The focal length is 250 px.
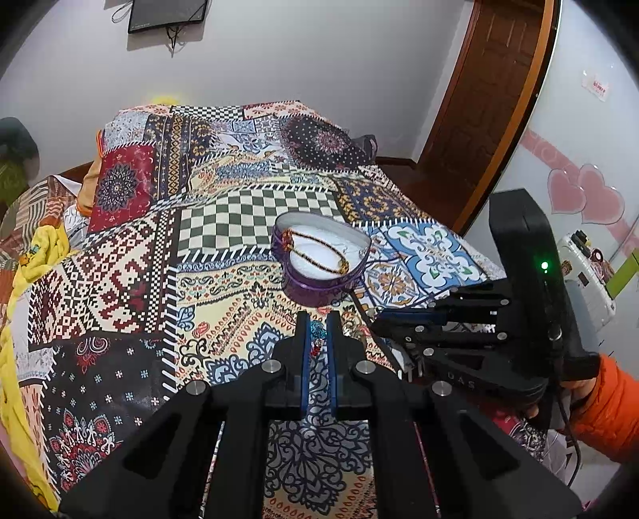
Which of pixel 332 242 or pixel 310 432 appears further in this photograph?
pixel 332 242

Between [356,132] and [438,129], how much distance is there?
768mm

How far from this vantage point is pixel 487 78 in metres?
1.14

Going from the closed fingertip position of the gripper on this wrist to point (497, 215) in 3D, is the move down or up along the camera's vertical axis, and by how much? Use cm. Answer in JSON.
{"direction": "up", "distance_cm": 5.3}

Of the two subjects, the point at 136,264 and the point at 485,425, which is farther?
the point at 136,264

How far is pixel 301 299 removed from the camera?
20.8cm

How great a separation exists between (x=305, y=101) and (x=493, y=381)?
1.63 metres

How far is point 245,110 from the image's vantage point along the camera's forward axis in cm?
67.3

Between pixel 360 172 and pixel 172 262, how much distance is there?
21.36 inches

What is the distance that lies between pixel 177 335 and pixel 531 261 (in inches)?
9.19

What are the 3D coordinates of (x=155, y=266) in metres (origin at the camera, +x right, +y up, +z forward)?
(-0.166, -0.009, 0.207)

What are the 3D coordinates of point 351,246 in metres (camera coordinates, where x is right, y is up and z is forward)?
(0.033, 0.011, 0.257)

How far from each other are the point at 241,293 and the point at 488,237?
1.28 metres

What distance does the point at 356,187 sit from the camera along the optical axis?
0.39m

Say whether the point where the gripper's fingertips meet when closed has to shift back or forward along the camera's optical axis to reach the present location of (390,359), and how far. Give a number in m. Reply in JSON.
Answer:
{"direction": "forward", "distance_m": 0.042}

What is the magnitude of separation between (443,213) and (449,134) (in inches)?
27.05

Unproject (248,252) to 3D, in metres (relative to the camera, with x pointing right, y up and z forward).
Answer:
(-0.073, 0.005, 0.241)

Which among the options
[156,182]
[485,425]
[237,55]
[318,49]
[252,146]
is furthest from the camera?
[318,49]

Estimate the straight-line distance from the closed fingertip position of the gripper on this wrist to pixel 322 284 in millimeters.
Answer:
68

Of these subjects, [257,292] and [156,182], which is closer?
[257,292]

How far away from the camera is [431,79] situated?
1.47m

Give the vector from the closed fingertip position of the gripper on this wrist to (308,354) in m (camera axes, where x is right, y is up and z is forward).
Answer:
(-0.004, -0.002, -0.044)

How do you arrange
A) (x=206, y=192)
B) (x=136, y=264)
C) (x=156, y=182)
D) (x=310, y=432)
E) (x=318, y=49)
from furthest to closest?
1. (x=318, y=49)
2. (x=156, y=182)
3. (x=206, y=192)
4. (x=136, y=264)
5. (x=310, y=432)

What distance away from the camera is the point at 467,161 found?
5.128 ft

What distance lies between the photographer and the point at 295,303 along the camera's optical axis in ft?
0.70

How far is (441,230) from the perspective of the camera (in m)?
0.36

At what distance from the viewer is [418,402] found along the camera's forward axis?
0.06 m
